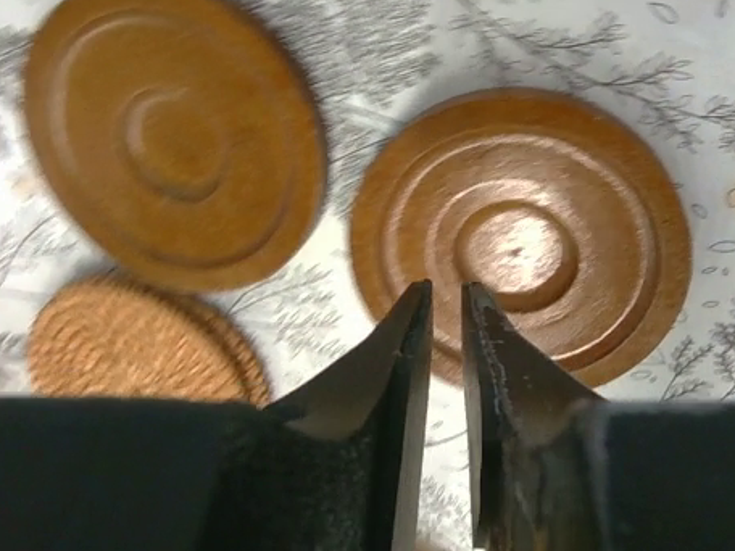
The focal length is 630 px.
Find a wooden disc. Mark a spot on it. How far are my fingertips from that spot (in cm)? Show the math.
Where the fingertips would meet: pixel (446, 291), depth ≈ 14.9 cm
Wooden disc: pixel (519, 192), depth ≈ 19.3 cm
Ahead = object depth − fingertip depth = 19.3 − 14.9 = 4.4 cm
Right of the fingertips ≈ 2.2 cm
Down from the fingertips ≈ -2.5 cm
Distance = √(ahead² + right² + down²) = √(4.4² + 2.2² + (-2.5)²) = 5.5 cm
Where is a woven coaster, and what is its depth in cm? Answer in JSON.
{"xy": [108, 337], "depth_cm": 24.7}
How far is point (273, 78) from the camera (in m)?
0.192
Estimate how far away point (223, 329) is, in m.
0.243
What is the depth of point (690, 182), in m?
0.192
